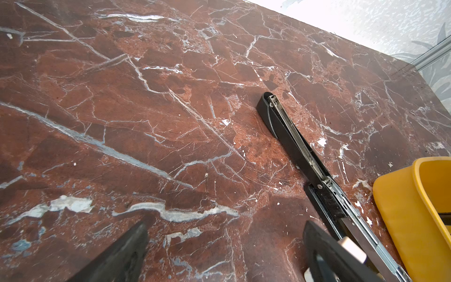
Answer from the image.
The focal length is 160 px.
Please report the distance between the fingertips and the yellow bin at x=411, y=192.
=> 0.263 metres
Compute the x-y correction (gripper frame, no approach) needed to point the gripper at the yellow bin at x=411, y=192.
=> 0.241 metres to the right / 0.059 metres down
